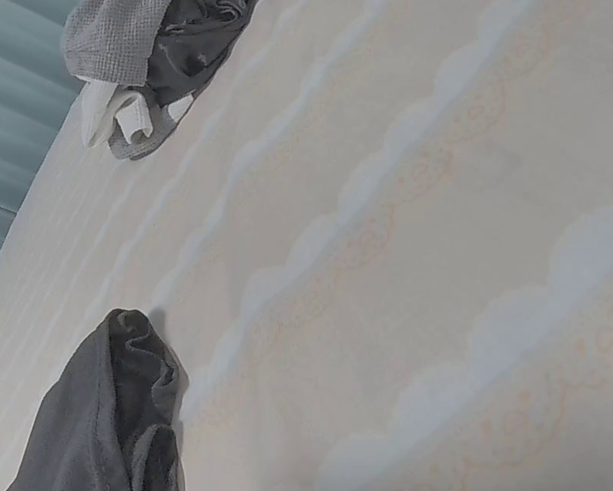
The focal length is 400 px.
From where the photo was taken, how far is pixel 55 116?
1337 mm

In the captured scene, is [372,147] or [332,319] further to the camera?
[372,147]

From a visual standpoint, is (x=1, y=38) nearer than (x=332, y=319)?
No

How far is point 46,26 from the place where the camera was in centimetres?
116.1

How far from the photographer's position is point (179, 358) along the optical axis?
18.3 centimetres

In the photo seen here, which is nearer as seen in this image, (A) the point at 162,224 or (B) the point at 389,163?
(B) the point at 389,163

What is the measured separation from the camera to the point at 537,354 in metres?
0.094

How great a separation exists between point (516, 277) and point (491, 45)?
0.090 metres

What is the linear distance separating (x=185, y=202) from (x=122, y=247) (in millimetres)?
81

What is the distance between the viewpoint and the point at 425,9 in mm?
177

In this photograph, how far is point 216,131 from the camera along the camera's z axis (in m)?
0.261

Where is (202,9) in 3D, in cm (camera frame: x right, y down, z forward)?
(-6.9, -19.0, 30.1)

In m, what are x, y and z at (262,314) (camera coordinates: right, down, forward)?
(-0.017, 0.028, 0.161)

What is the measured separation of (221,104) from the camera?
0.901ft

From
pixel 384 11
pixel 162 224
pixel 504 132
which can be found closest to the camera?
pixel 504 132

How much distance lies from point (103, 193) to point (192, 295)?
260mm

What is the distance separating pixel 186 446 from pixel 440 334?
11.5 cm

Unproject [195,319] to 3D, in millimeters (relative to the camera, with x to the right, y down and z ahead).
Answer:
(-54, 35, 189)

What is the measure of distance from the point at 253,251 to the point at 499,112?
110 millimetres

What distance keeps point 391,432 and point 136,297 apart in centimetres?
19.1

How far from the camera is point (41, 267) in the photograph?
0.498 metres

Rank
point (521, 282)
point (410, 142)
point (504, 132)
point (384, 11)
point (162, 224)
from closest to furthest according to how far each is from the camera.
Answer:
1. point (521, 282)
2. point (504, 132)
3. point (410, 142)
4. point (384, 11)
5. point (162, 224)

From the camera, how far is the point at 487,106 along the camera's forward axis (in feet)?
0.447
